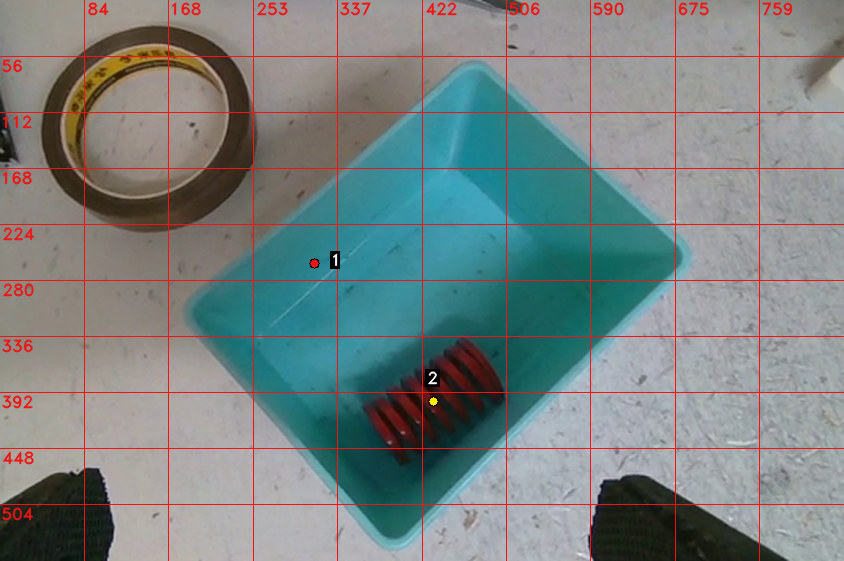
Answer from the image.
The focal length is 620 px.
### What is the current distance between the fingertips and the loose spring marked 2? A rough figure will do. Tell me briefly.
Roughly 147 millimeters.

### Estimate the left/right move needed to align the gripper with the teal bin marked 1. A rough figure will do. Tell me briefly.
Looks like 19 millimeters to the left.

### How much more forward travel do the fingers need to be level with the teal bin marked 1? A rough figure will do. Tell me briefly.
About 171 millimeters, forward only.

